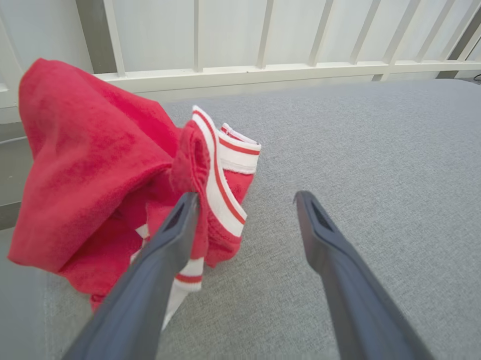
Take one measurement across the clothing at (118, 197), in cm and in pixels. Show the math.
Physical span ≈ 13.8 cm
Endpoints: (87, 294), (151, 100)
Apparent span = √((151 - 87)² + (294 - 100)²) = 204 px
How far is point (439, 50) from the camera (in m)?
1.006
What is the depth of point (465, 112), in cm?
40.2
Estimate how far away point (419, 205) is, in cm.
22.9
